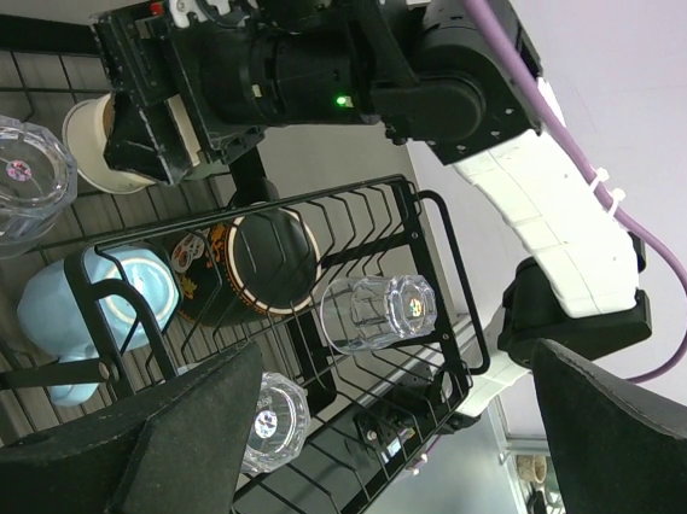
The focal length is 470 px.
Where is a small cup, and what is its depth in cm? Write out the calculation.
Position in the image: (368, 313)
Endpoints: (320, 318), (436, 308)
Size in the image = √((436 - 320)² + (318 - 308)²) = 116 px
Real size ≈ 9.2 cm
Distance from the camera = focal length · real size / size in the image = 470 · 9.2 / 116 = 37.3 cm
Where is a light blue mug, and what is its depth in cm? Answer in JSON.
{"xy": [52, 322], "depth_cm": 33.2}
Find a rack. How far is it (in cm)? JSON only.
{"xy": [374, 421], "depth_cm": 67.8}
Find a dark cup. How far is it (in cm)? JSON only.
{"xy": [250, 268], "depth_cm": 39.5}
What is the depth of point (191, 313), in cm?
44.4
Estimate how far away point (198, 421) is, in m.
0.10
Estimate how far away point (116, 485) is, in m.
0.07
